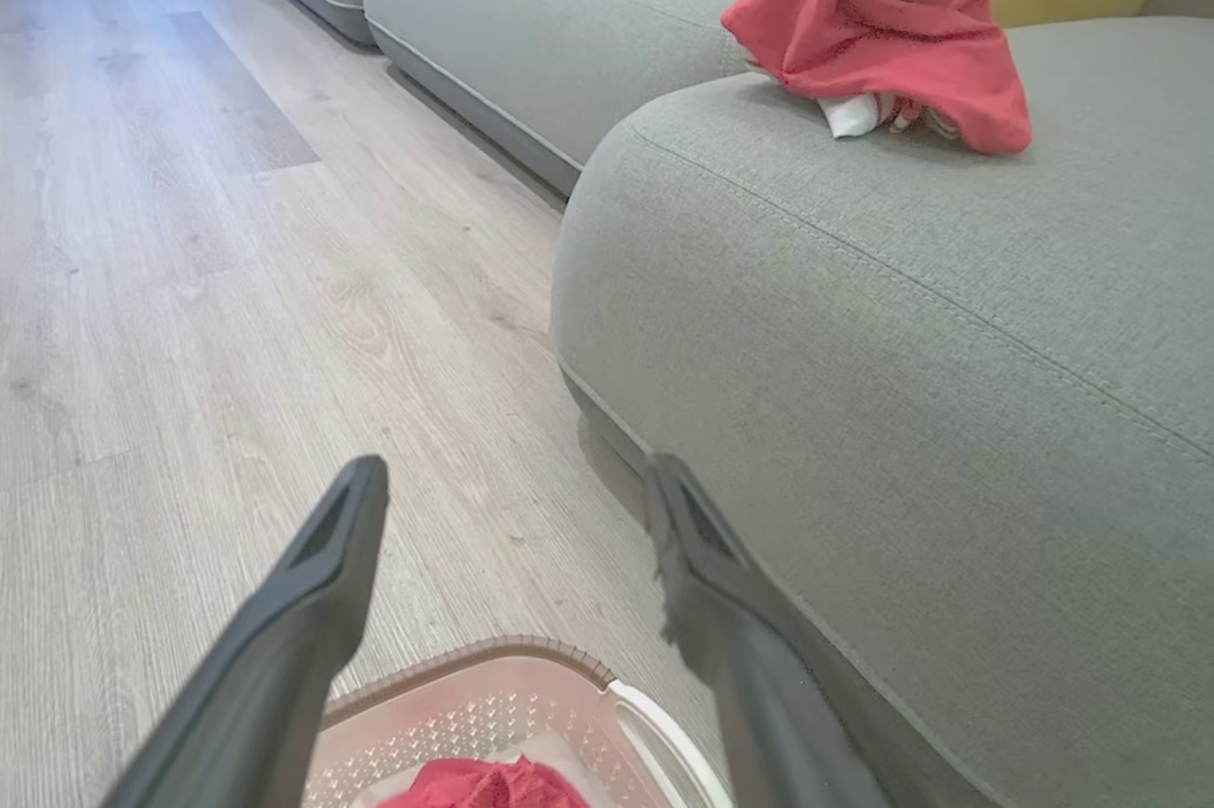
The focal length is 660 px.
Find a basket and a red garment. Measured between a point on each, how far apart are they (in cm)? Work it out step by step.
Basket: pixel (516, 689), depth ≈ 40.6 cm
Red garment: pixel (862, 22), depth ≈ 41.1 cm
Offset in the image plane ≈ 47.6 cm
Depth offset = 41.1 - 40.6 = 0.5 cm
Distance = sqrt(offset in the image plane^2 + depth offset^2) = sqrt(47.6^2 + 0.5^2) = 47.6 cm
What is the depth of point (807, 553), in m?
0.424
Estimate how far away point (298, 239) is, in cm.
100.4
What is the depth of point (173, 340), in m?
0.815
